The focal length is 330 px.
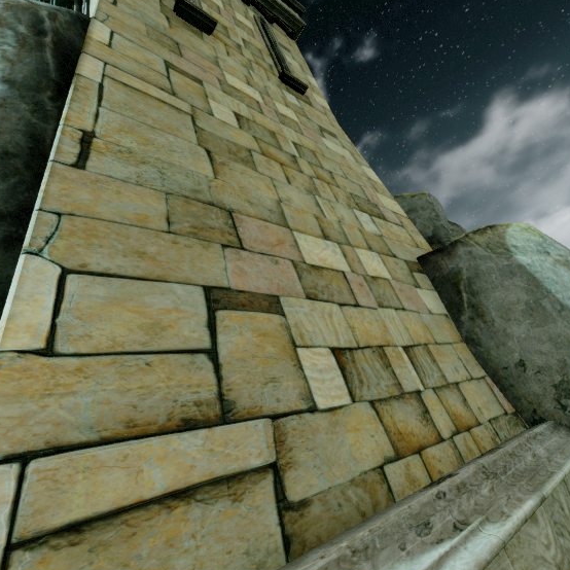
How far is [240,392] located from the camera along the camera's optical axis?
1.38 meters

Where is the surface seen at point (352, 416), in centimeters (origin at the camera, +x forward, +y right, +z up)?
(165, 34, -66)

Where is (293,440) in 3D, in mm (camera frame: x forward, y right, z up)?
(1381, 40, -654)

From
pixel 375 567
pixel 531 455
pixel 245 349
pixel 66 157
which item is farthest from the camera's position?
pixel 531 455

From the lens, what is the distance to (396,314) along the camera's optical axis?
2.57 m

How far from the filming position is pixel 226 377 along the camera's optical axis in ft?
4.58

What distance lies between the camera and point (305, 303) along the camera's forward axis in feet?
6.57

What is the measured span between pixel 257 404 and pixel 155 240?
3.04 ft

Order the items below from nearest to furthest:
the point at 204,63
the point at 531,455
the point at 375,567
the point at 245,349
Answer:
1. the point at 375,567
2. the point at 245,349
3. the point at 531,455
4. the point at 204,63

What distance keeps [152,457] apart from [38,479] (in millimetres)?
287

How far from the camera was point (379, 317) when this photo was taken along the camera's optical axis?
2389 mm

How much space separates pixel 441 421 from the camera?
2036mm

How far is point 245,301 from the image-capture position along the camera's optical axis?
1.73 meters

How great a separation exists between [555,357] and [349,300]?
221cm

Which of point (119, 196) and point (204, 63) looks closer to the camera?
point (119, 196)

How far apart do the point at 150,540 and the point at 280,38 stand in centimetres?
763

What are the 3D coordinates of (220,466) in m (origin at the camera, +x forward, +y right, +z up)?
(1.16, -0.22, -0.63)

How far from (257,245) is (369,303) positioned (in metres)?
0.96

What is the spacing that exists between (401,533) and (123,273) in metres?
1.51

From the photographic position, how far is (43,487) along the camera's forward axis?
90 cm

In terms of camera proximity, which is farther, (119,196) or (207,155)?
(207,155)

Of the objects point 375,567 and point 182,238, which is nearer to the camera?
point 375,567

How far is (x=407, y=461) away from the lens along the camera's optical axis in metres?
1.67
